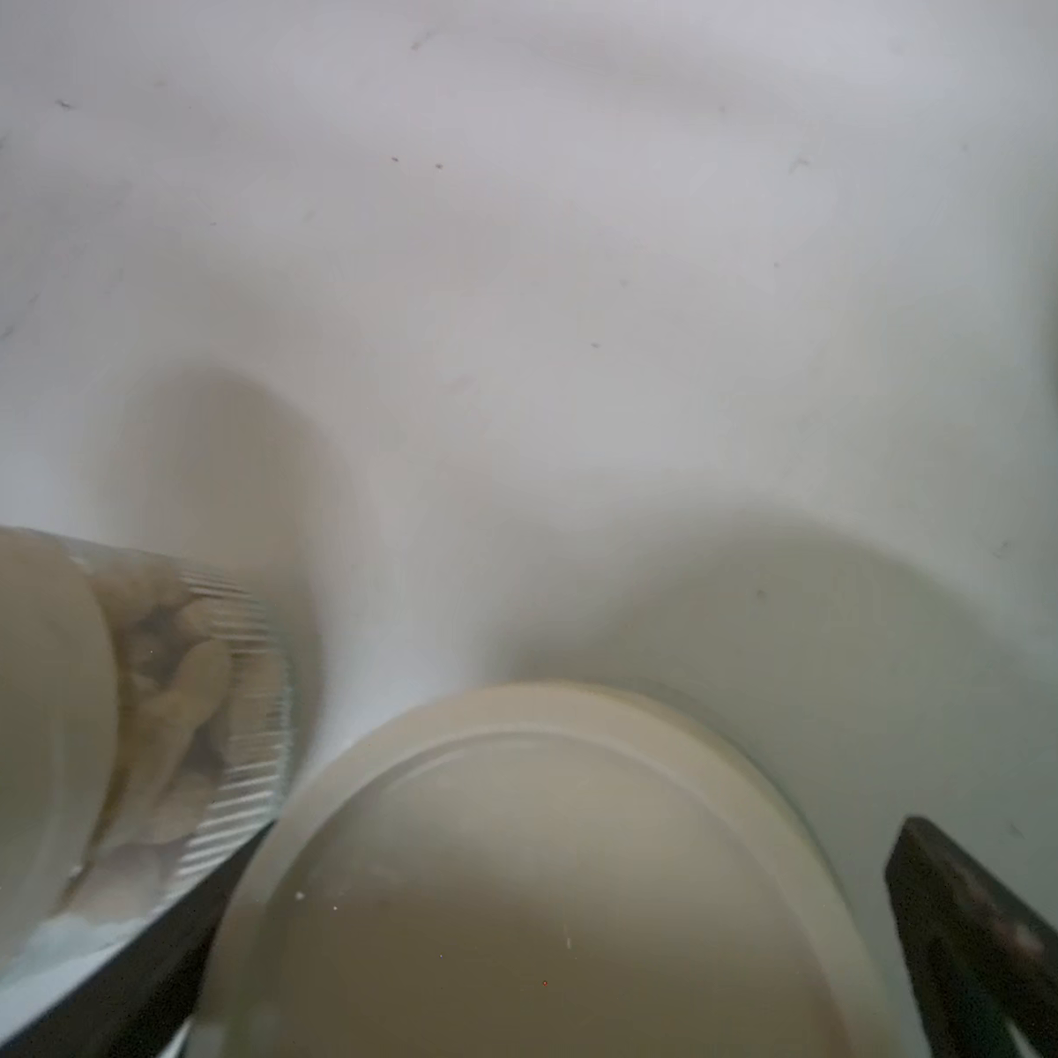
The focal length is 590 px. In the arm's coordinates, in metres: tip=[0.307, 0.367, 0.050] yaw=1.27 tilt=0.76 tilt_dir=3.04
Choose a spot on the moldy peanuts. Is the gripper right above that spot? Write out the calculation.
Moldy peanuts: pixel (171, 715)
Going straight down, the gripper lands at: (626, 812)
Error right in the picture ~ -0.081 m
Error up in the picture ~ 0.019 m
Picture right, in the arm's axes = (cos(yaw), sin(yaw)) = (cos(1.27), sin(1.27)) = (0.296, 0.955)
Picture up, in the arm's axes = (-sin(yaw), cos(yaw)) = (-0.955, 0.296)
Move = error right * picture right + error up * picture up = -0.081 * (0.296, 0.955) + 0.019 * (-0.955, 0.296) = (-0.042, -0.072) m
Goal = tip + move = (0.307, 0.367) + (-0.042, -0.072) = (0.265, 0.295) m
Distance to move = sqrt((-0.042)**2 + (-0.072)**2) = 0.083 m
Lined up (within 0.02 m)? 0.083 >= 0.02, so no
